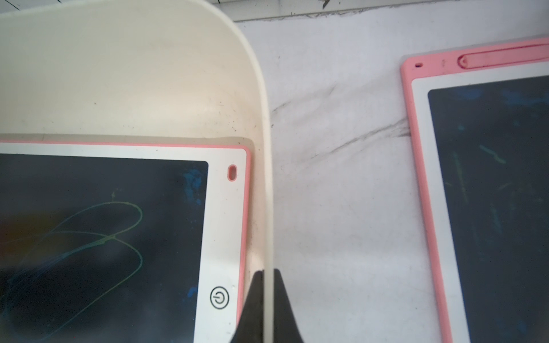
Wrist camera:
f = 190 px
How far to go forward till I'm level with the top pink-framed writing tablet at (477, 93) (cm)? Digits only.
Answer: 6.5
My fingers vs the top pink-framed writing tablet at (477, 93): how far apart, left to right (cm)?
Answer: 13.0 right
